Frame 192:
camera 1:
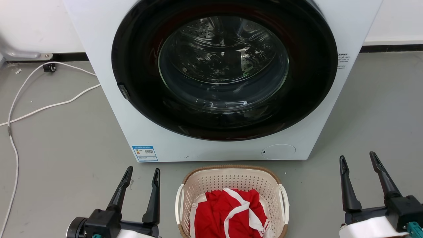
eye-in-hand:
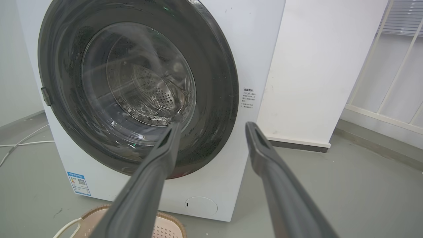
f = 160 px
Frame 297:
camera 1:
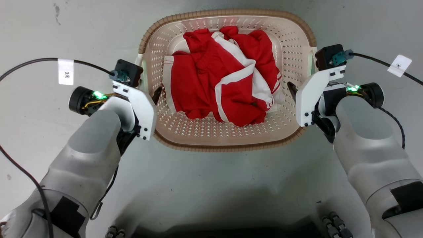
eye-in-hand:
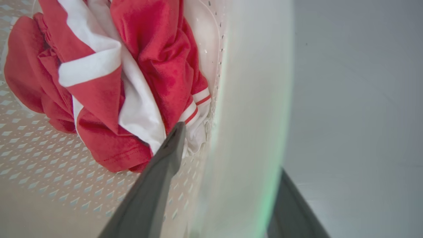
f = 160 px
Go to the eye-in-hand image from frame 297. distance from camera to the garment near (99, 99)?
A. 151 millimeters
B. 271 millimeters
A.
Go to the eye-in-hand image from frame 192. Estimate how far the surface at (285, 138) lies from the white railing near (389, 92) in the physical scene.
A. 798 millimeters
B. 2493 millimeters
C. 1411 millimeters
A.
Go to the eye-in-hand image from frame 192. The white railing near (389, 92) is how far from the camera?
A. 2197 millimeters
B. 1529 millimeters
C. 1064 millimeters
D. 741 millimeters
C.
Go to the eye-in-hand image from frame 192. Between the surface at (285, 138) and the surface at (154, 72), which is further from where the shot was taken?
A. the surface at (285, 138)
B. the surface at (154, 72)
A.
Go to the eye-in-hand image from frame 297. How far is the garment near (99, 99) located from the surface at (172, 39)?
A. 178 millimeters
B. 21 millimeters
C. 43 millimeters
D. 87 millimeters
D.
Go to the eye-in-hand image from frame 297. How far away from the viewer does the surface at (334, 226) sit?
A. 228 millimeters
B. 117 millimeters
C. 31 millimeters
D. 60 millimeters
A.
